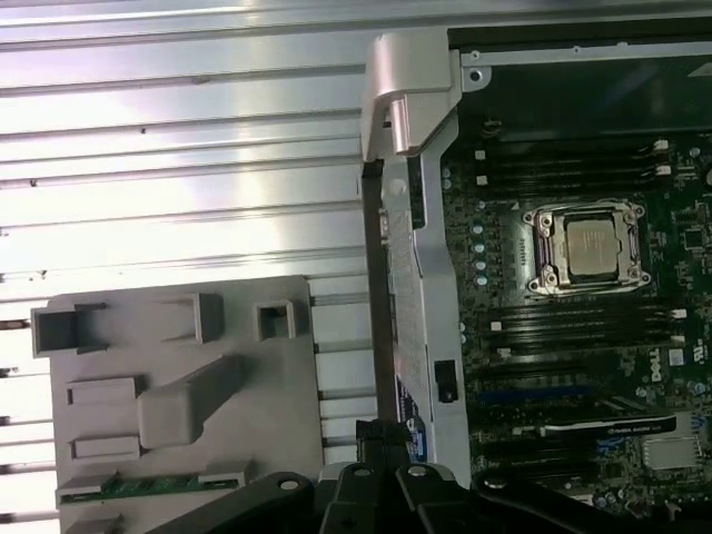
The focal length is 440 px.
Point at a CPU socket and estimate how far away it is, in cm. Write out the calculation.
Location: (586, 247)
Edges: (536, 251), (637, 244)
Apparent span = √((637 - 536)² + (251 - 244)²) = 101 px
Real span ≈ 8.4 cm
Depth = focal length × real span / apparent span = 440 × 8.4 / 101 = 36.6 cm
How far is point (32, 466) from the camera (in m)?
0.364
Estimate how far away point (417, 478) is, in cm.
11.5
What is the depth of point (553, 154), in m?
0.360
